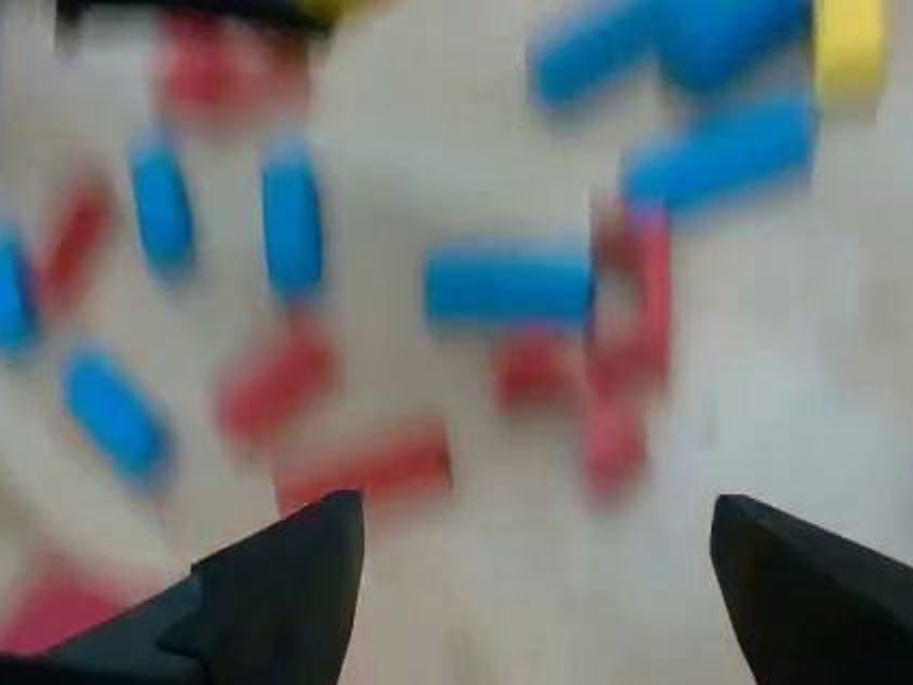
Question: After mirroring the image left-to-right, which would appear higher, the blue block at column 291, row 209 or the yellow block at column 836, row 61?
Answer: the yellow block

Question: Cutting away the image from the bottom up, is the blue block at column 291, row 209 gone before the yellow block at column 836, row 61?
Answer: yes

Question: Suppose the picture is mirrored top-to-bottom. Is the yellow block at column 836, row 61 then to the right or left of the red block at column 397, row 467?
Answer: right

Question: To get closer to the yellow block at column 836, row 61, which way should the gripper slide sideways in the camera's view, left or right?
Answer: right

